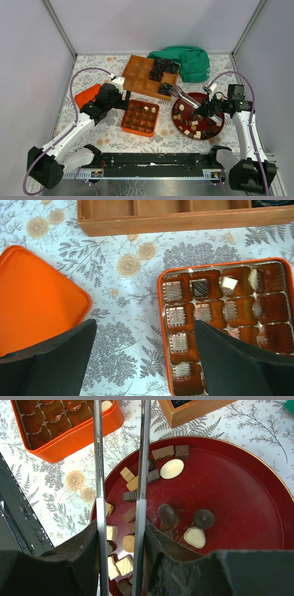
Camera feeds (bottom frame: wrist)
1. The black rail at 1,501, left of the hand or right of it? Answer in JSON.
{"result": "left"}
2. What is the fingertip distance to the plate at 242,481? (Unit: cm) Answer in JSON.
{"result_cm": 23}
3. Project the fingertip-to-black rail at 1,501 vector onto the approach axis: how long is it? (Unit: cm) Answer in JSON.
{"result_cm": 16}
